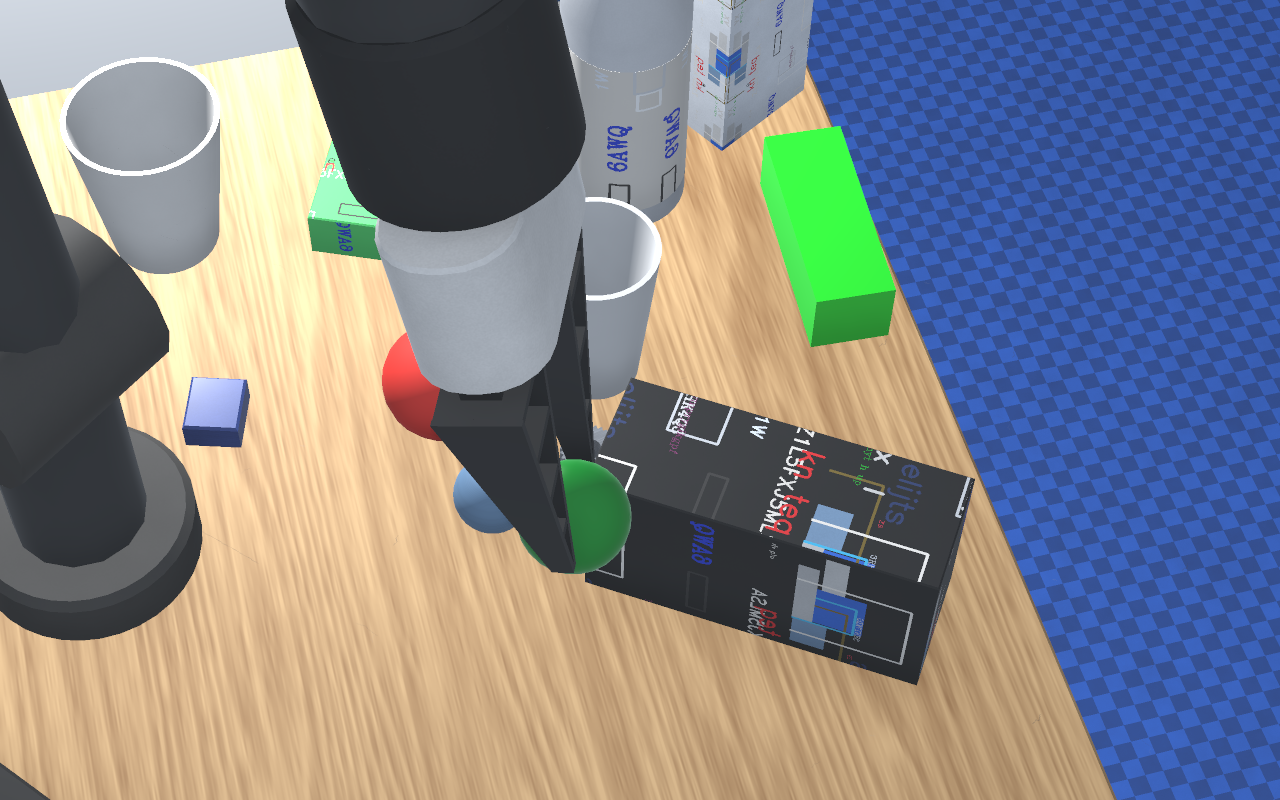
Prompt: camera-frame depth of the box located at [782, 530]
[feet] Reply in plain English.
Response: The box located at [782, 530] has a depth from the camera of 3.6 ft.

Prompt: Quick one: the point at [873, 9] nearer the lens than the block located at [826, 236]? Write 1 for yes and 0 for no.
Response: 0

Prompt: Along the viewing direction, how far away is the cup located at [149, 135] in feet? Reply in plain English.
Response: The range from the camera to the cup located at [149, 135] is 4.2 ft.

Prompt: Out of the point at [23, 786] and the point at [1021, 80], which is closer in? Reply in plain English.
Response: Of the point at [23, 786] and the point at [1021, 80], the shallower in depth is the point at [23, 786].

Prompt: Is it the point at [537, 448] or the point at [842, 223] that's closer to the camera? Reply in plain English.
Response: Comparing how far the point at [537, 448] and the point at [842, 223] are from the camera, the nearer is the point at [537, 448].

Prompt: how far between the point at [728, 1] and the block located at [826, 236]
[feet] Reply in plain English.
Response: The distance of the point at [728, 1] from the block located at [826, 236] is about 0.4 ft.

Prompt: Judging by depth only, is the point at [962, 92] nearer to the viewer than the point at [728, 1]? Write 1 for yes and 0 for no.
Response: 0

